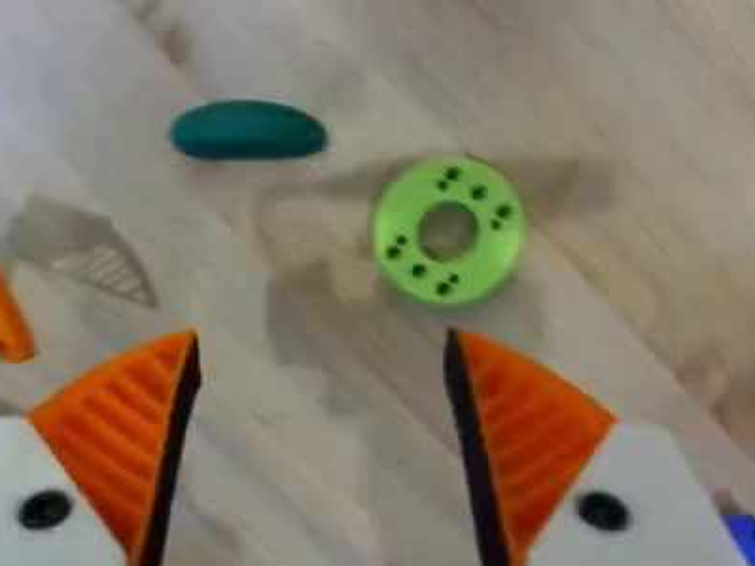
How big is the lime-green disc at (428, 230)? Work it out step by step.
True span ≈ 8.9 cm
Endpoints: (373, 230), (523, 230)
Span in the image = 523 - 373 = 150 px
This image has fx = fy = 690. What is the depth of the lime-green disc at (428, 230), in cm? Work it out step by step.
Distance = focal length * true span / span in the image = 690 * 8.9 / 150 = 40.9 cm
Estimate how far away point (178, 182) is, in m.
0.438
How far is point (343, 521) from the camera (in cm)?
47.4
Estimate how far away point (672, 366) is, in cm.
44.1
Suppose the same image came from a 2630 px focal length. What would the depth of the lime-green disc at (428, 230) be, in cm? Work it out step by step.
Distance = focal length * true span / span in the image = 2630 * 8.9 / 150 = 156.0 cm
